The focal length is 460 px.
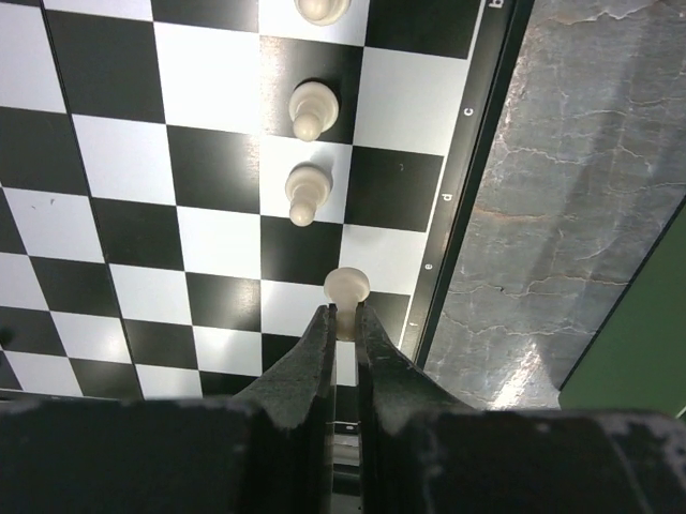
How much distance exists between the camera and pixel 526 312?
0.220 metres

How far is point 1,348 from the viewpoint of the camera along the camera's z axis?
22.9 centimetres

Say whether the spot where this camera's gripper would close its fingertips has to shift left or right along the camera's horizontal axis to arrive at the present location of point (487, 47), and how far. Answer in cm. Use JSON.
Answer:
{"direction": "right", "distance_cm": 4.2}

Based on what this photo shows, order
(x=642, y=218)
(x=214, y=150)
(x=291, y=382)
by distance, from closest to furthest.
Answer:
(x=291, y=382) < (x=214, y=150) < (x=642, y=218)

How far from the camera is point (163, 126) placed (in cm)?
15.7

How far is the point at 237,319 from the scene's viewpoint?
20.9 cm

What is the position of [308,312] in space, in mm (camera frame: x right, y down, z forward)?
(-15, 24, 204)

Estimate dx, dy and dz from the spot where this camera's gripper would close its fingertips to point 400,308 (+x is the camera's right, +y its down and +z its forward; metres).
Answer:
(0.023, 0.004, 0.051)

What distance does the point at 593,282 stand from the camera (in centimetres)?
20.8

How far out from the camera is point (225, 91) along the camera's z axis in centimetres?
14.9

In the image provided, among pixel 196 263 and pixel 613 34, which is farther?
pixel 196 263

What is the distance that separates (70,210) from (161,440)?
0.575 feet

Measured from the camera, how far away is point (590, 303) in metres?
0.215

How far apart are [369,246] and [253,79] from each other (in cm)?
7.4

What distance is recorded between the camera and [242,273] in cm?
19.3

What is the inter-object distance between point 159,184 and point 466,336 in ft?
0.519

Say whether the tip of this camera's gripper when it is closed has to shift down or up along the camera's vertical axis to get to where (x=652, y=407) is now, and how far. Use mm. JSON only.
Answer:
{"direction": "down", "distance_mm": 41}

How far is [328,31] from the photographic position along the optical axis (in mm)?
137

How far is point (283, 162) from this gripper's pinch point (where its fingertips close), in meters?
0.058

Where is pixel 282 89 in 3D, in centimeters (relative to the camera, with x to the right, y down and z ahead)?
(-1.9, -5.3, 14.8)

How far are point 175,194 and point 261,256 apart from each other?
0.131 ft

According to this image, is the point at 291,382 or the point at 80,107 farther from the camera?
the point at 80,107

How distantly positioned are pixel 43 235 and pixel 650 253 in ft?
0.834

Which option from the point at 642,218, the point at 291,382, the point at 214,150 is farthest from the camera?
the point at 642,218

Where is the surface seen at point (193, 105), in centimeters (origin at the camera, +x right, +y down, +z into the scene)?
(-4.9, -5.0, 15.2)

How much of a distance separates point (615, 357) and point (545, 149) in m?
0.105
